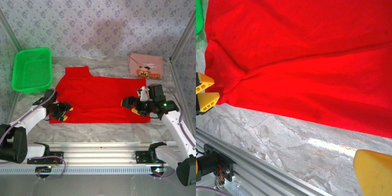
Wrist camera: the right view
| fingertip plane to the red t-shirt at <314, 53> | 18.9 centimetres |
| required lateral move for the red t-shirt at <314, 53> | right |
